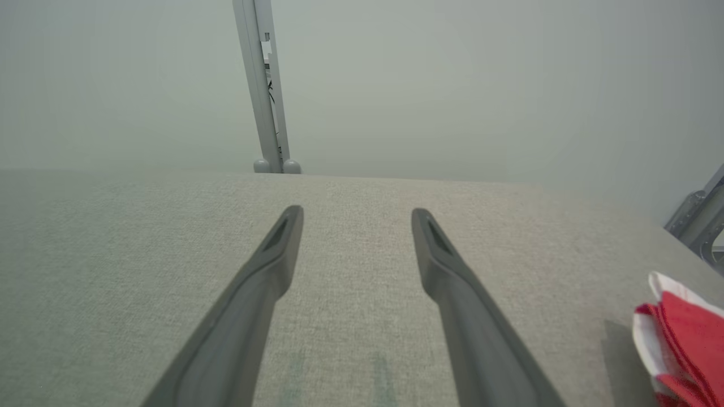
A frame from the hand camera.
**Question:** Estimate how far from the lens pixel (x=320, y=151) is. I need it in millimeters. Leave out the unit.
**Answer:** 628

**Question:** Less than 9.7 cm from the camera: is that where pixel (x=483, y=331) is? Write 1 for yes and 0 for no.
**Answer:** 1

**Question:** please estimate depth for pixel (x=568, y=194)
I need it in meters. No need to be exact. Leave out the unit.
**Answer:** 0.34

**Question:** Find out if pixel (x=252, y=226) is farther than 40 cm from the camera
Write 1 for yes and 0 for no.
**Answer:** 0

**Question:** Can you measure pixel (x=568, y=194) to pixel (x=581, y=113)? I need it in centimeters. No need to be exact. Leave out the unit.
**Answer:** 31

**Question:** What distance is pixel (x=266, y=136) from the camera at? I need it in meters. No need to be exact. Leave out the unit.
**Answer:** 0.61

